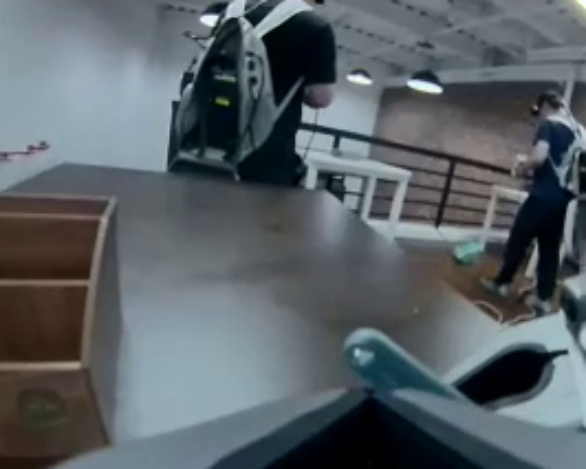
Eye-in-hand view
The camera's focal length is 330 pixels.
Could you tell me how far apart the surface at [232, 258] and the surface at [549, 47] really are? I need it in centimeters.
505.1 cm
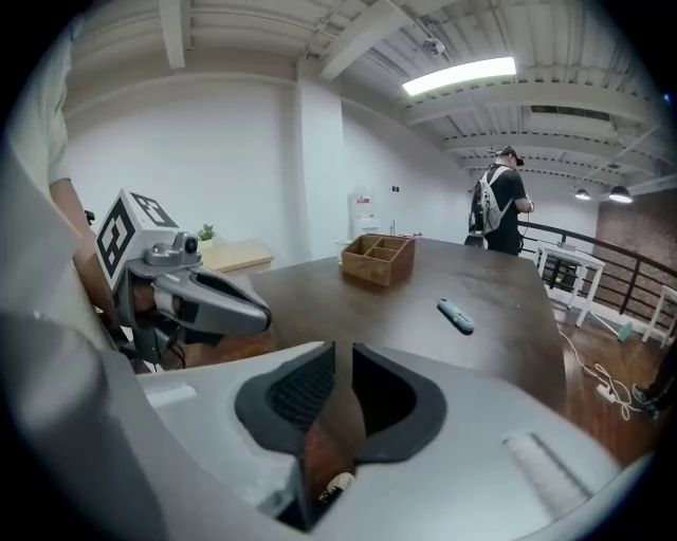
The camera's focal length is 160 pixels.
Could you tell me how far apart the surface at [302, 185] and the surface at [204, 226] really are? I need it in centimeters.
105.1 cm
